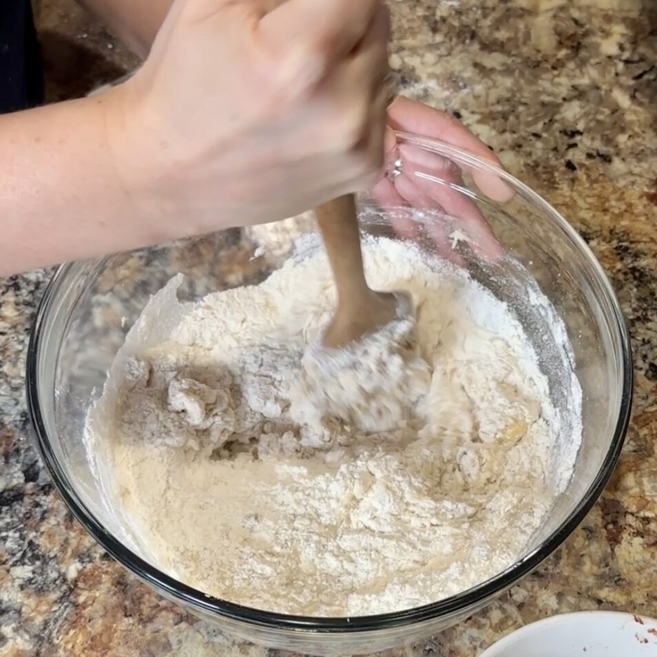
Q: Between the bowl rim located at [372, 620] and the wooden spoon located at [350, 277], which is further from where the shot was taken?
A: The wooden spoon
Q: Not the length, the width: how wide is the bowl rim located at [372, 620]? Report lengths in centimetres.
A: Around 22.9 cm
